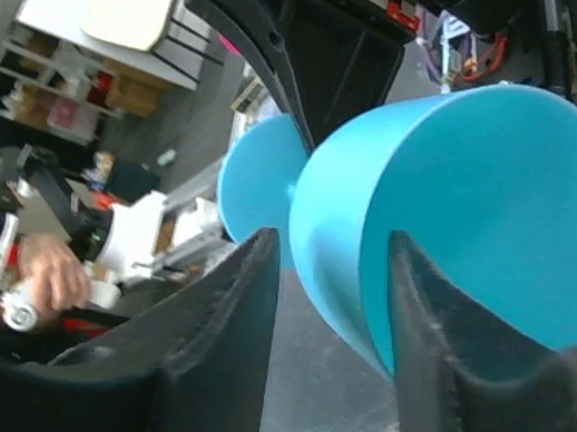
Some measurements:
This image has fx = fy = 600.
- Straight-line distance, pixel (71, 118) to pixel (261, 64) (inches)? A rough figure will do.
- 214 inches
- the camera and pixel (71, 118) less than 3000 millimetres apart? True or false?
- false
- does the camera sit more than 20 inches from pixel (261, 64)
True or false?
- false
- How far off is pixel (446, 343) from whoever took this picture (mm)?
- 78 millimetres
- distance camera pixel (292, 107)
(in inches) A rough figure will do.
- 11 inches
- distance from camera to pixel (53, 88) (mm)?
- 5191 millimetres
